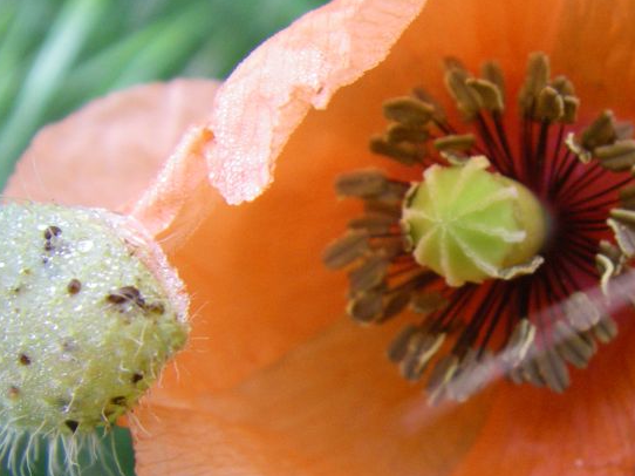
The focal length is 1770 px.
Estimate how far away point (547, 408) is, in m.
0.098
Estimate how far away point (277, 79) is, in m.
0.083
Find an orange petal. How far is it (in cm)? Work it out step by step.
Location: (110, 145)
Opposite edges: (7, 195), (216, 89)
Size in the image = sqrt((216 - 7)**2 + (195 - 89)**2) = 234 px
Real size ~ 1.3 cm
Depth = focal length * real size / size in the image = 1770 * 1.3 / 234 = 9.8 cm
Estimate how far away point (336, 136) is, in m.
0.094
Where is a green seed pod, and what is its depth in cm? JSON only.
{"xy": [475, 224], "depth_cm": 9.2}
